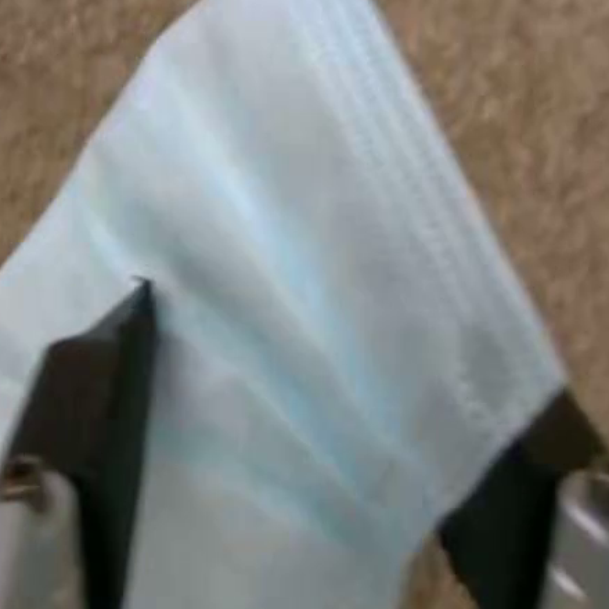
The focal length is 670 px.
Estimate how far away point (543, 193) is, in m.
0.141
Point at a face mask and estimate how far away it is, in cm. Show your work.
Position in the image: (355, 346)
Opposite edges: (28, 236), (472, 484)
Span in the image = sqrt((472 - 28)**2 + (484 - 236)**2) = 509 px
Actual span ~ 9.3 cm
Depth = focal length * actual span / span in the image = 670 * 9.3 / 509 = 12.2 cm
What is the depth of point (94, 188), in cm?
13.6
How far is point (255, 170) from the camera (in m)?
0.132
